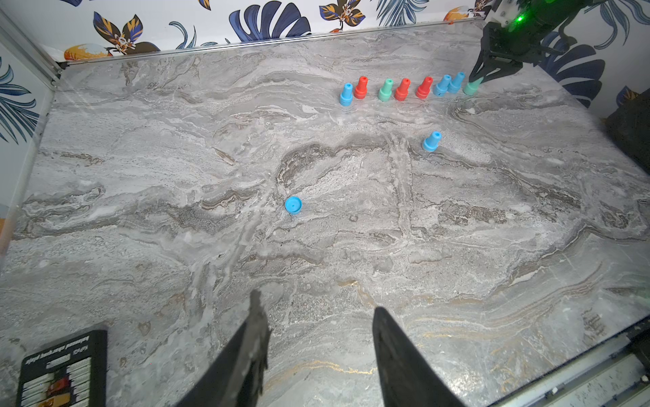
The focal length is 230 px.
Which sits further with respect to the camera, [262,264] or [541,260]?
[541,260]

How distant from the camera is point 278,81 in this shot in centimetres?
49.7

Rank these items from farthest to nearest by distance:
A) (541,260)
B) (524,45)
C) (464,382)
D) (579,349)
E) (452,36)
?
(452,36), (524,45), (541,260), (579,349), (464,382)

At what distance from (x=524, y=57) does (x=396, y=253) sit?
0.403m

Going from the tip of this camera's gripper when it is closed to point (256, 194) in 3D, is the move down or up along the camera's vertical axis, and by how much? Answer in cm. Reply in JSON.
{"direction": "up", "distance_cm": 4.7}

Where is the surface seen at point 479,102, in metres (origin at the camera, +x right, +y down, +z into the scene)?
(0.359, -0.186, 0.511)

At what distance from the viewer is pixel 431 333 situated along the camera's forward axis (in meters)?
0.293

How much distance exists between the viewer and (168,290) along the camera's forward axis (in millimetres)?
293

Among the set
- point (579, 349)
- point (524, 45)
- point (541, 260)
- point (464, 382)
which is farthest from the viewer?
point (524, 45)

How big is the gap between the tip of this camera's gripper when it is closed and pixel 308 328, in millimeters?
221

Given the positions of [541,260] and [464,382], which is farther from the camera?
[541,260]

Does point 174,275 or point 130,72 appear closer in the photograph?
point 174,275

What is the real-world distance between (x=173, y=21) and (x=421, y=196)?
62.6cm

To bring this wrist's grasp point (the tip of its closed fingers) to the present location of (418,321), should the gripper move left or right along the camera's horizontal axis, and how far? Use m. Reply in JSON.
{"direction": "right", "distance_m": 0.129}

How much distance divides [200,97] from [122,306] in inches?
14.01

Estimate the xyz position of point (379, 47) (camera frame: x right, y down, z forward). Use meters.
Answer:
(0.152, -0.345, 0.586)

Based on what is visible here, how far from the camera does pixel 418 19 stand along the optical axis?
0.677 meters

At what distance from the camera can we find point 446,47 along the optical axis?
1.997ft

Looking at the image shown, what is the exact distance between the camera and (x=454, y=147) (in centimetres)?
44.4

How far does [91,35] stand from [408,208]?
719 mm

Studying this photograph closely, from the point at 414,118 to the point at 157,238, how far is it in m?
0.496

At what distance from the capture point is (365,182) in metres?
0.392

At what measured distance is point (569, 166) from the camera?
0.442m

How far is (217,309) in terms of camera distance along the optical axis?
288 millimetres

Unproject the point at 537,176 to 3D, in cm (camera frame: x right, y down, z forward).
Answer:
(40.6, -2.6, 42.5)

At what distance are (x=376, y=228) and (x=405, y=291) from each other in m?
0.090

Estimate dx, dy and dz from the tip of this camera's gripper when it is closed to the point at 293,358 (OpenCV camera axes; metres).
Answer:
(-0.032, 0.135, 0.176)
